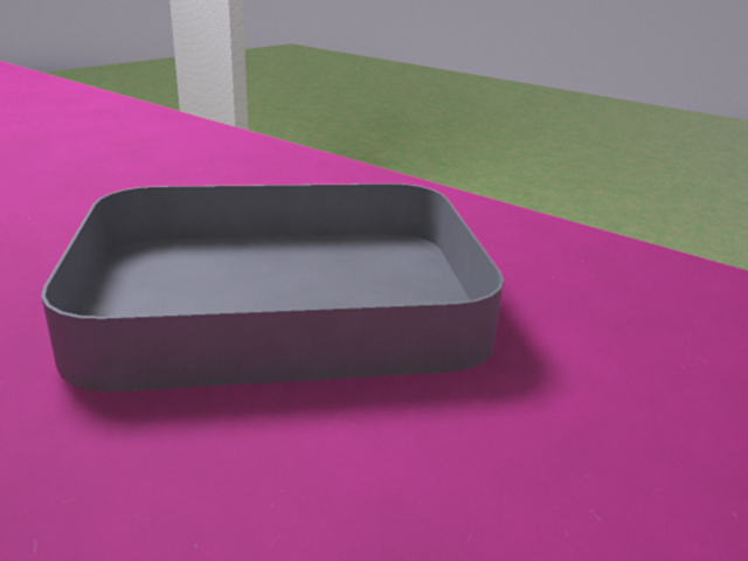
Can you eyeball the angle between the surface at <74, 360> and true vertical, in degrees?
1 deg
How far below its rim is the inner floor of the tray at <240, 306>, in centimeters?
4.0cm
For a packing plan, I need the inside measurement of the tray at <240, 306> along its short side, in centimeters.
18.2cm
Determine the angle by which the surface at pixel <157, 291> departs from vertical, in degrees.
90 deg
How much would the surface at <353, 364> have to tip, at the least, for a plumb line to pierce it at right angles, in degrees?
90 deg
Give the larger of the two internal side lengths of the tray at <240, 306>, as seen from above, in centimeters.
23.5cm
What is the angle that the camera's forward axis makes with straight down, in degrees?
63 deg
